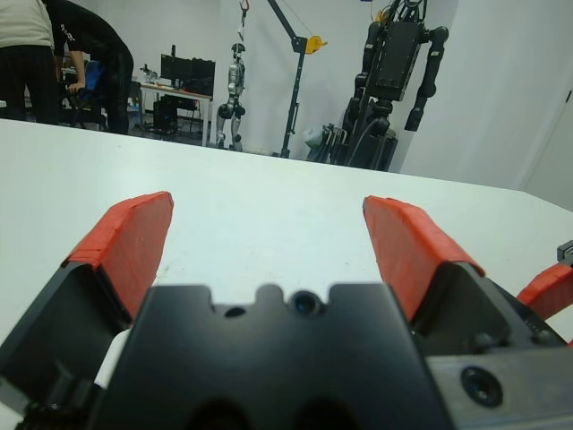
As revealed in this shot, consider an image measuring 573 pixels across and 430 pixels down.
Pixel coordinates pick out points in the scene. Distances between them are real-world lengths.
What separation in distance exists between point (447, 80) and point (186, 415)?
2272 millimetres

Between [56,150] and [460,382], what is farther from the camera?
[56,150]

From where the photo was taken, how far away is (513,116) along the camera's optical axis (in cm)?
181.6

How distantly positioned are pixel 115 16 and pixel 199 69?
117.0cm

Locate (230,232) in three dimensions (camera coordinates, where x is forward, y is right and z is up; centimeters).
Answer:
(28.9, -4.3, -0.7)

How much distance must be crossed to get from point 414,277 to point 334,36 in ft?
8.176

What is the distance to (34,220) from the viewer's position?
244mm

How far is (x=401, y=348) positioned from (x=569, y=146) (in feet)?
8.705

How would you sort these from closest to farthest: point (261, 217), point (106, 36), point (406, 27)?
point (261, 217), point (406, 27), point (106, 36)

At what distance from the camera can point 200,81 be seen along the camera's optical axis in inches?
115.21

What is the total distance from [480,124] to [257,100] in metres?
1.609

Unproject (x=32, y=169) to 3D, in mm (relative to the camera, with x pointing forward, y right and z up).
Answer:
(355, -318, 76)

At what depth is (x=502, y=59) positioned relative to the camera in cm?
167.5

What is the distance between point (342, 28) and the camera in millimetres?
2029

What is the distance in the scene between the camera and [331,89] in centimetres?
219.8

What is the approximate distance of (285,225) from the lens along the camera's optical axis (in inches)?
12.93

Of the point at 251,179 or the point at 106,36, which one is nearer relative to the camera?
the point at 251,179

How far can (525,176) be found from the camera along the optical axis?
6.488 ft

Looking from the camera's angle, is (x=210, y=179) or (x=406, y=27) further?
(x=406, y=27)

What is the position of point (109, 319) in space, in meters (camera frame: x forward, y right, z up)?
(0.082, -0.049, -0.028)

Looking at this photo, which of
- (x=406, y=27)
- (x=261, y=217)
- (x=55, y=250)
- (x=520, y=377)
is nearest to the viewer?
(x=520, y=377)

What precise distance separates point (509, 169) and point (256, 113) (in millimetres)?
1960

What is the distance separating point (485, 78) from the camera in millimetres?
1724
